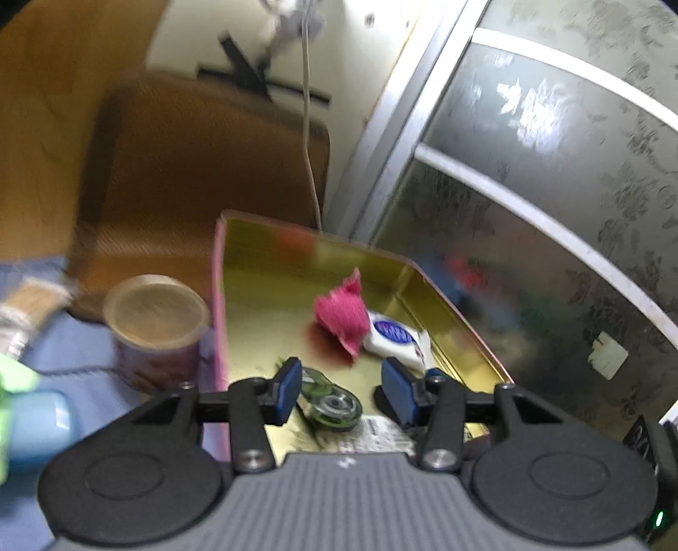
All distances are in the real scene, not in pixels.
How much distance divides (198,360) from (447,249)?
16.53 inches

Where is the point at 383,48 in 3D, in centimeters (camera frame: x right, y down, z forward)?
(6.5, -42.6, 43.3)

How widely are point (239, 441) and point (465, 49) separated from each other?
0.642 m

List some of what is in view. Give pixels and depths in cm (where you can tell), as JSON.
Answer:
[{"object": "green tape dispenser", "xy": [329, 403]}, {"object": "blue cloth", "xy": [85, 352], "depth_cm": 19.1}, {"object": "can", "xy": [157, 326], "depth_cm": 19.4}]

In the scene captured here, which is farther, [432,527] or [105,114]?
[105,114]

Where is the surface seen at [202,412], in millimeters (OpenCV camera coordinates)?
(-44, 37, 85)

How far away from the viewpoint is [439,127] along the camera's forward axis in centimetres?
48.8

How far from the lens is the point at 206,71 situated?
304 millimetres

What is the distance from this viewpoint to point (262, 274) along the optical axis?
1.276 ft

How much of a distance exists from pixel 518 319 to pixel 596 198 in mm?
220

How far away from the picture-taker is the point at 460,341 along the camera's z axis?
385 mm

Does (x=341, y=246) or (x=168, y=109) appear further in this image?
(x=341, y=246)

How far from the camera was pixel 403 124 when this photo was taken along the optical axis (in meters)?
0.519

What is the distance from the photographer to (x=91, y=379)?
17.6 centimetres

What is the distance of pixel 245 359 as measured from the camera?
0.274 metres

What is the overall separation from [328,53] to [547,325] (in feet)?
1.746

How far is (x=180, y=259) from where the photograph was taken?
0.354 m

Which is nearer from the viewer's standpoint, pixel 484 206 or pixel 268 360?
pixel 268 360
